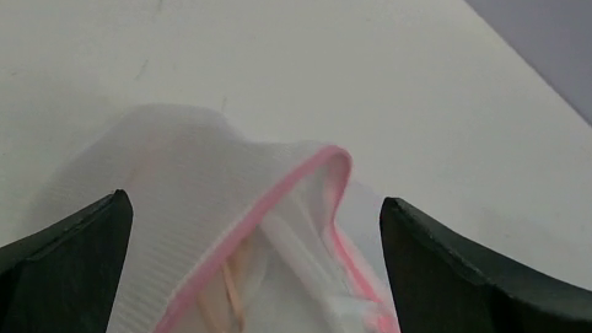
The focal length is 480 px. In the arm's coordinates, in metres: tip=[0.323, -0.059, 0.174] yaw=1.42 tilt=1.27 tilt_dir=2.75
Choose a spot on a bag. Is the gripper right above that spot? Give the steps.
Bag: pixel (288, 256)
Where the gripper would land: (88, 246)
Gap right in the image ≈ 0.100 m
Gap up in the image ≈ -0.003 m
Image right, in the arm's axes = (cos(yaw), sin(yaw)) = (cos(1.42), sin(1.42)) = (0.150, 0.989)
Image up, in the arm's axes = (-sin(yaw), cos(yaw)) = (-0.989, 0.150)
Move = gap right · image right + gap up · image up = 0.100 · (0.150, 0.989) + (-0.003) · (-0.989, 0.150) = (0.018, 0.098) m
Target = tip + move = (0.323, -0.059) + (0.018, 0.098) = (0.341, 0.039) m
Distance to move = √(0.018² + 0.098²) = 0.100 m
Lined up (within 0.02 m)? 0.100 ≥ 0.02, so no
